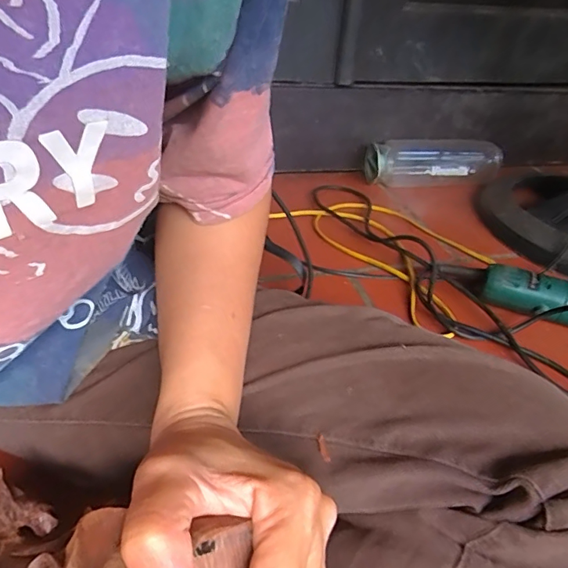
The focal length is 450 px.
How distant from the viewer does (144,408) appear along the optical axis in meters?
0.284

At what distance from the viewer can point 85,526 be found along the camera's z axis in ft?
0.675

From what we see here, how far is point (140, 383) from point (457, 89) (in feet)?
2.812

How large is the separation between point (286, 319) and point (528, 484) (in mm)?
164

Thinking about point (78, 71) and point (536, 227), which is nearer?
point (78, 71)

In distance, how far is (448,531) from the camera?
0.759 feet

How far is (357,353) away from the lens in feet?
0.937

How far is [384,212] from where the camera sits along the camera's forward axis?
78.7cm

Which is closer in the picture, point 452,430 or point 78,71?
point 78,71

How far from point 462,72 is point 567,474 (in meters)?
0.823

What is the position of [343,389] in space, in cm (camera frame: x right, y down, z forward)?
(3.6, 6.4, 27.4)

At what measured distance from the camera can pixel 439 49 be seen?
861 millimetres

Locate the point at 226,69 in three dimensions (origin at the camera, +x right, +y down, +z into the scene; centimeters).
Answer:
(-2.7, -10.0, 21.0)

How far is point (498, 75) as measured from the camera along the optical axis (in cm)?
87.4

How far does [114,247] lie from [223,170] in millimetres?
73

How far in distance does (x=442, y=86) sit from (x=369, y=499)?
84.9 cm

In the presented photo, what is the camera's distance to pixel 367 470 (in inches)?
9.56

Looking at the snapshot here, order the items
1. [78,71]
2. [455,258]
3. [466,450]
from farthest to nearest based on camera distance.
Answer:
[455,258] > [466,450] > [78,71]

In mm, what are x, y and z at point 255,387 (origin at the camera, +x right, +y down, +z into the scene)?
(-18, 63, 276)

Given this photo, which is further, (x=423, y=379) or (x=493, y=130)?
(x=493, y=130)

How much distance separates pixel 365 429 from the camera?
259 millimetres

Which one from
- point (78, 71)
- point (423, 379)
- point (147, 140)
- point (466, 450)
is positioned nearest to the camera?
point (78, 71)
